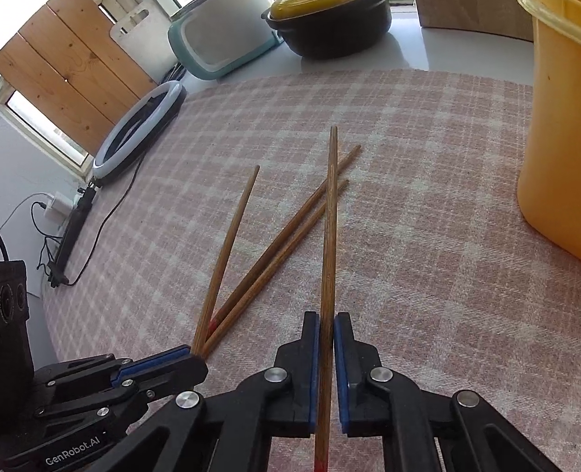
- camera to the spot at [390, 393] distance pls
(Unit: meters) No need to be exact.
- roughly 0.07 m
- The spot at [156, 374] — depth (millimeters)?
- roughly 132 mm
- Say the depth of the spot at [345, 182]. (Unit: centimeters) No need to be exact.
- roughly 21 cm
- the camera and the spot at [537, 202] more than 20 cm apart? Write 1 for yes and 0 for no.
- 0
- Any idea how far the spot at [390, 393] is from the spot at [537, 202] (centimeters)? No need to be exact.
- roughly 13 cm
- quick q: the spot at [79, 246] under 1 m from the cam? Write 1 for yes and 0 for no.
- 1
